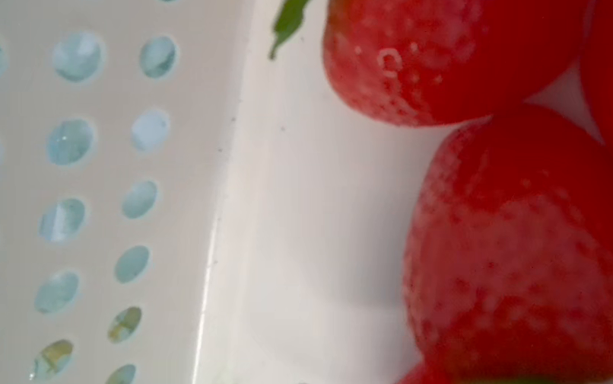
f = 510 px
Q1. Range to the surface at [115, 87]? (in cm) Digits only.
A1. 10.3

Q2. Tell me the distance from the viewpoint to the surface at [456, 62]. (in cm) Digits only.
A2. 6.5

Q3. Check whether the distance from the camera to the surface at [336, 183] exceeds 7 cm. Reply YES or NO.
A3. YES

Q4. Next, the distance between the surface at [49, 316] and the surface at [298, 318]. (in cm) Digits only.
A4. 5.0

